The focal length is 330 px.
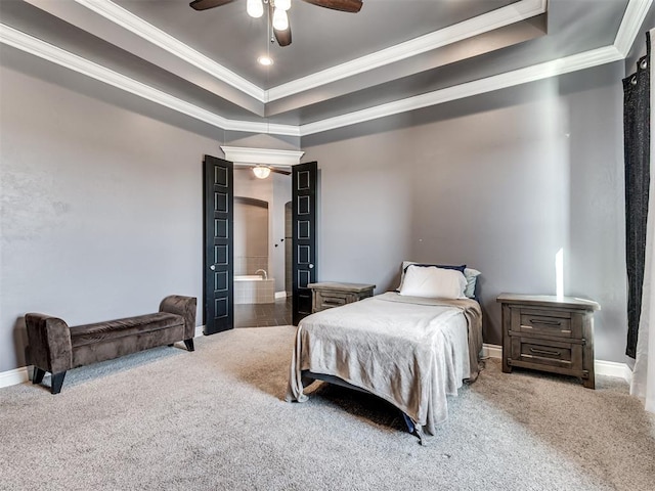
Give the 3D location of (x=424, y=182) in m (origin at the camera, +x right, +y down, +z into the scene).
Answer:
(1.21, -0.79, 4.13)

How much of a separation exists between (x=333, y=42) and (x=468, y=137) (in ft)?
6.01

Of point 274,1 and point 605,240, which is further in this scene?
point 605,240

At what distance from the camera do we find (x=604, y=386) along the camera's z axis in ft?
9.16

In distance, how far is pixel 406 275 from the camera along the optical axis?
3.78m

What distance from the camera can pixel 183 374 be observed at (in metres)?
3.09

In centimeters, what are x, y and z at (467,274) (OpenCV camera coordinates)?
(153, 32, 362)

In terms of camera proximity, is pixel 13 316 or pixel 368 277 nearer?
pixel 13 316

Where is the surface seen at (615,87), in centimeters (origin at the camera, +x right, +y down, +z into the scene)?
(267, -146, 306)

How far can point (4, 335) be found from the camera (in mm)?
2848

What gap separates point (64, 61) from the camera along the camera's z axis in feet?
10.5

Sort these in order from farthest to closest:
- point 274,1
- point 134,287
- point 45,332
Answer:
point 134,287, point 45,332, point 274,1

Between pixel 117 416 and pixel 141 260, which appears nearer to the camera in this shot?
pixel 117 416

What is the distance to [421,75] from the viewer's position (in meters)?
3.53

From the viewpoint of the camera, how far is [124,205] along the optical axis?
3725mm

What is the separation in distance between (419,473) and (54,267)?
351cm

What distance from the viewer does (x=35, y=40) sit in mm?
2953

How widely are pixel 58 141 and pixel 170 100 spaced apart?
1409mm

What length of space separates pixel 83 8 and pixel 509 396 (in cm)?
472

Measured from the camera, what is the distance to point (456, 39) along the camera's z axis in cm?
323

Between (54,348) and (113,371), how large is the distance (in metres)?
0.62

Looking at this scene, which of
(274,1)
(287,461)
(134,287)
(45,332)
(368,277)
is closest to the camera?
(287,461)

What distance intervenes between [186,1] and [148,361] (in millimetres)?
3448
